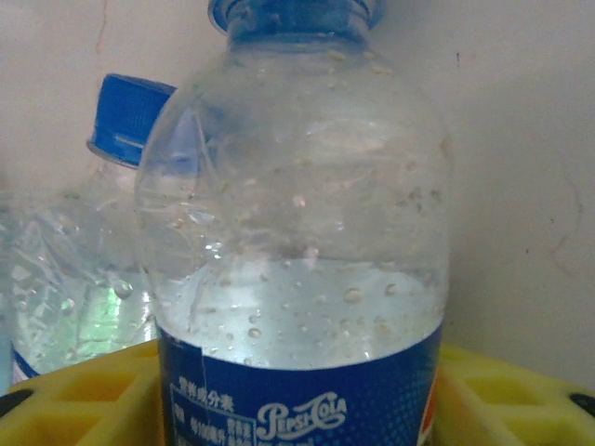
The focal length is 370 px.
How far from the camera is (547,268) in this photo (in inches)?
3.07

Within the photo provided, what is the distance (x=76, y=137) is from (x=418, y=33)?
138 mm

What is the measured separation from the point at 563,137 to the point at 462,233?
2.7 centimetres

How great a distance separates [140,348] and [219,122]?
53 millimetres

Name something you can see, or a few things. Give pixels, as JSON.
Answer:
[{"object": "clear Pepsi bottle", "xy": [297, 232]}]

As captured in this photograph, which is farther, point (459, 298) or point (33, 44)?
point (33, 44)

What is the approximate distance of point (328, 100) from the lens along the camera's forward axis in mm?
71

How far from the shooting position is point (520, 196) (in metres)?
0.078

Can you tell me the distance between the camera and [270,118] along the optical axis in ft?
0.224

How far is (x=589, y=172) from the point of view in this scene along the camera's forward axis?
0.233ft

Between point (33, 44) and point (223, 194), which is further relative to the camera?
point (33, 44)

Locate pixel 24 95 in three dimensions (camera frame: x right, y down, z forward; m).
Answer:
(-0.123, -0.058, 0.164)

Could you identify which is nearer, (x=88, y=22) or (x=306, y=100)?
(x=306, y=100)

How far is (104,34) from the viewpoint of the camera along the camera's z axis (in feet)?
0.428

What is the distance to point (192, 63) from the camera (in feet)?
0.372

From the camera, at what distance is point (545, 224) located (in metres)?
0.077

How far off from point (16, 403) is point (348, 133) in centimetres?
7.4

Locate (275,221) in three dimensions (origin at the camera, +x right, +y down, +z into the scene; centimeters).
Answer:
(-0.3, 0.0, 6.0)
